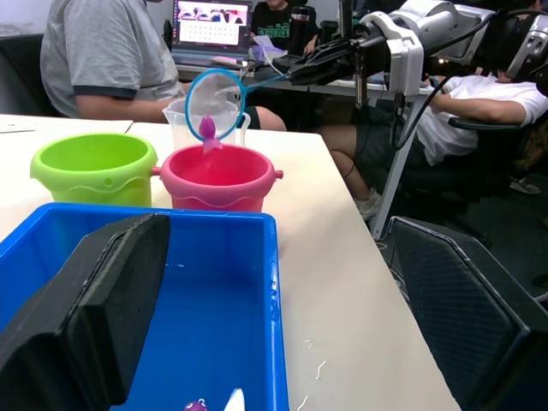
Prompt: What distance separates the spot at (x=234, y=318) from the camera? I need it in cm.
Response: 27.9

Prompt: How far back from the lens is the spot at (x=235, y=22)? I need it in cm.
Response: 130.6

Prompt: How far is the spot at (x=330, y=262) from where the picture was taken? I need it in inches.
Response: 14.9

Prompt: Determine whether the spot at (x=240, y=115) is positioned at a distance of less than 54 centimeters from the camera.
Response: yep

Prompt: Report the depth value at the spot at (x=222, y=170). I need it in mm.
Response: 393

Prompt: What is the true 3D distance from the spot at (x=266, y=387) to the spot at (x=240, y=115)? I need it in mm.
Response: 284

